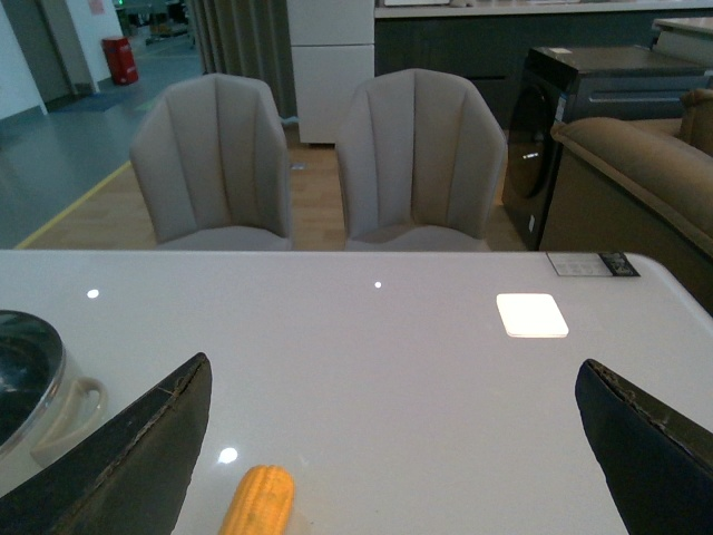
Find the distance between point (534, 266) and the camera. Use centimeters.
Roughly 77.5 centimeters from the viewpoint.
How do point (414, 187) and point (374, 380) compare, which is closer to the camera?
Point (374, 380) is the nearer one.
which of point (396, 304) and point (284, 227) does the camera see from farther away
That's point (284, 227).
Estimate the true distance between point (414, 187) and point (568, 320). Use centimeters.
I'd say 73.4 centimeters.
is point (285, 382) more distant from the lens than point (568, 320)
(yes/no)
no
